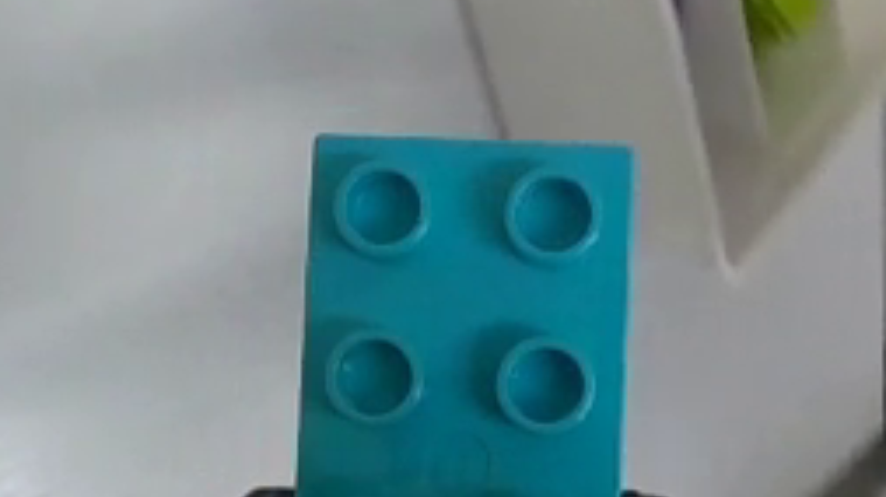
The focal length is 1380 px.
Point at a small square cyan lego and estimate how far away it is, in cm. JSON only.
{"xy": [467, 260], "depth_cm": 13.1}
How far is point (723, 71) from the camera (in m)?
0.549
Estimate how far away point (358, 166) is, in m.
0.132
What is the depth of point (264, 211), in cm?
44.0
